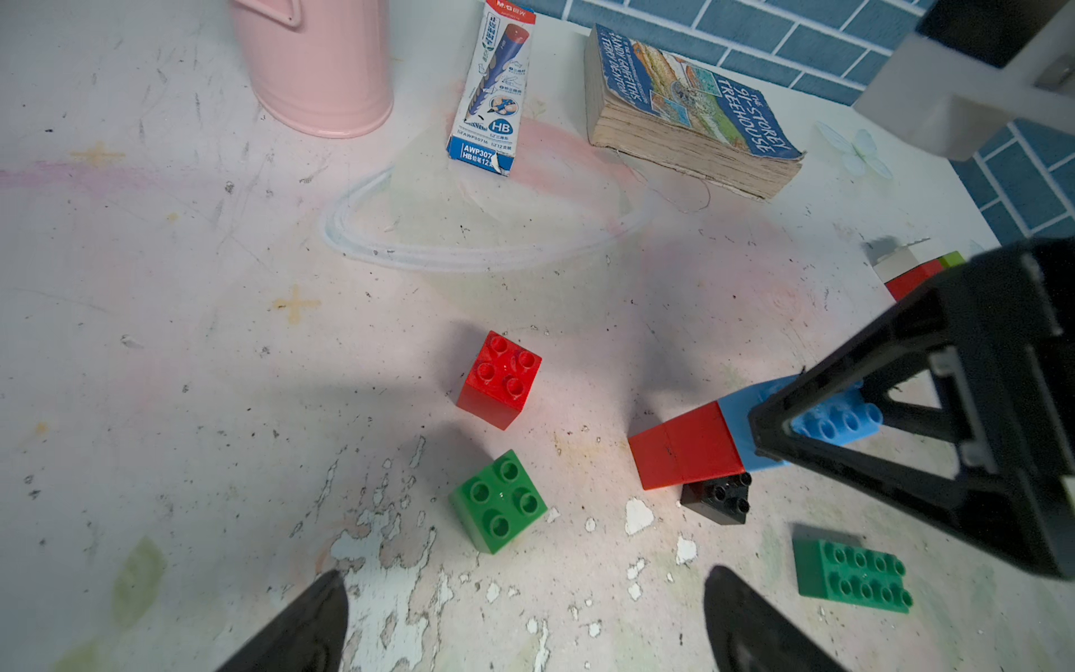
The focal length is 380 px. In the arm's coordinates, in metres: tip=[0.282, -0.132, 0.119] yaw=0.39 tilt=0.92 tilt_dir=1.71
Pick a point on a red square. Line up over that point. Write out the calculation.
Red square: pixel (498, 383)
Going straight down, the gripper lands at: (458, 555)
Offset right in the picture: about 0.010 m
Offset up in the picture: about 0.075 m
Picture right, in the arm's axes = (cos(yaw), sin(yaw)) = (cos(0.39), sin(0.39)) = (0.925, 0.380)
Picture up, in the arm's axes = (-sin(yaw), cos(yaw)) = (-0.380, 0.925)
Move = offset right * picture right + offset up * picture up = 0.010 * (0.925, 0.380) + 0.075 * (-0.380, 0.925) = (-0.019, 0.073) m
Goal = tip + move = (0.282, -0.132) + (-0.019, 0.073) = (0.263, -0.059) m
Length of the move = sqrt((-0.019)^2 + 0.073^2) = 0.075 m
Lined up before moving (within 0.02 m)? 0.075 >= 0.02, so no
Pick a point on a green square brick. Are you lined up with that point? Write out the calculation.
Green square brick: pixel (498, 502)
Going straight down, the gripper lands at: (458, 555)
Offset right in the picture: about 0.011 m
Offset up in the picture: about 0.021 m
Picture right, in the arm's axes = (cos(yaw), sin(yaw)) = (cos(0.39), sin(0.39)) = (0.925, 0.380)
Picture up, in the arm's axes = (-sin(yaw), cos(yaw)) = (-0.380, 0.925)
Move = offset right * picture right + offset up * picture up = 0.011 * (0.925, 0.380) + 0.021 * (-0.380, 0.925) = (0.002, 0.024) m
Goal = tip + move = (0.282, -0.132) + (0.002, 0.024) = (0.284, -0.108) m
Length of the move = sqrt(0.002^2 + 0.024^2) = 0.024 m
Lined up (within 0.02 m)? 0.024 >= 0.02, so no
